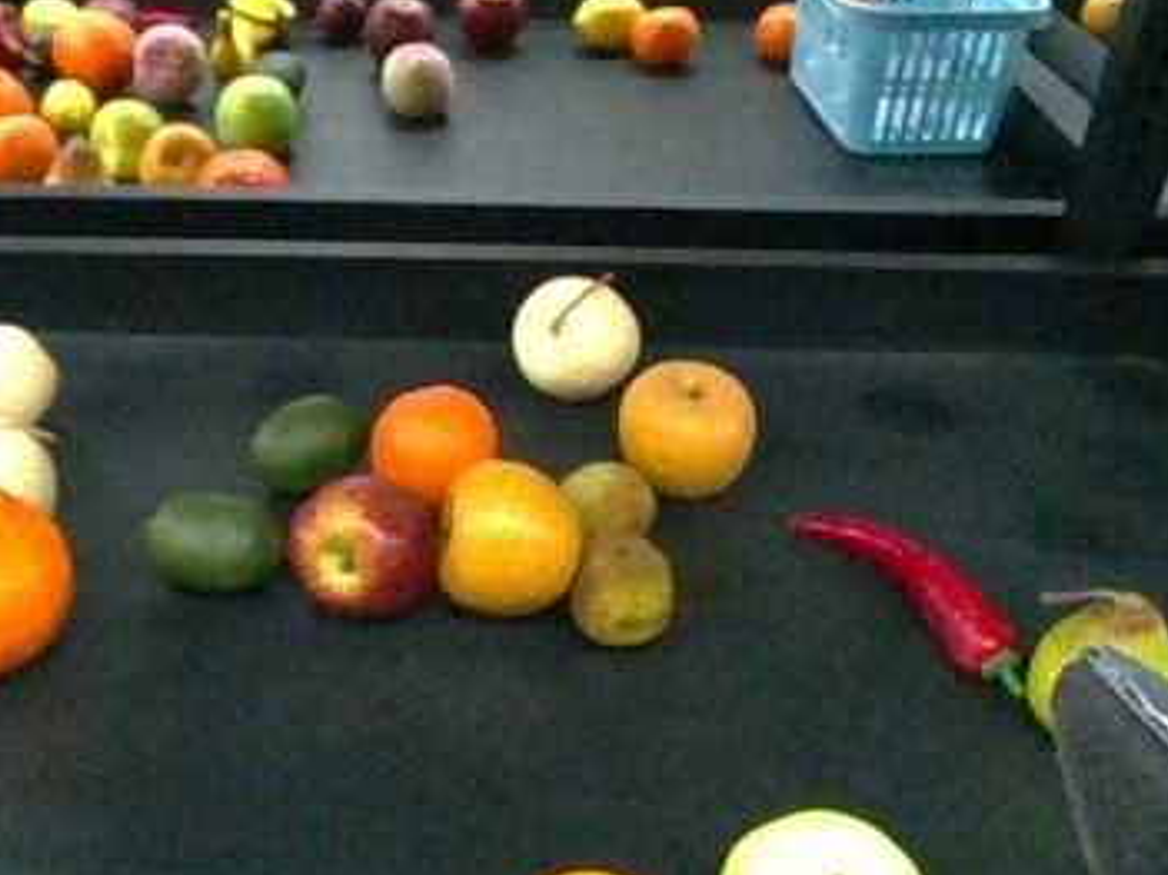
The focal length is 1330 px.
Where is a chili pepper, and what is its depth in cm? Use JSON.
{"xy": [976, 637], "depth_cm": 69.5}
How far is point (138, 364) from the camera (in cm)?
97.9
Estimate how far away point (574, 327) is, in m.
0.918
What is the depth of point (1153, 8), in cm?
93.0
